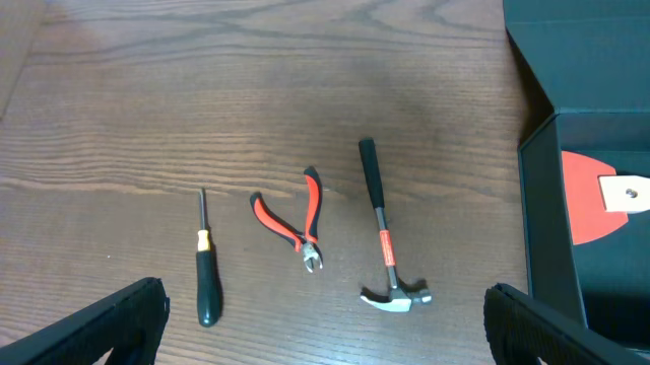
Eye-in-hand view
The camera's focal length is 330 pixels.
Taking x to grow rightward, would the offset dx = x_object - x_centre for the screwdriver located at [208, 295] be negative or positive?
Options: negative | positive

negative

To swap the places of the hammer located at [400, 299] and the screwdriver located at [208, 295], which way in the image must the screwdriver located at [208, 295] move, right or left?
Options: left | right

right

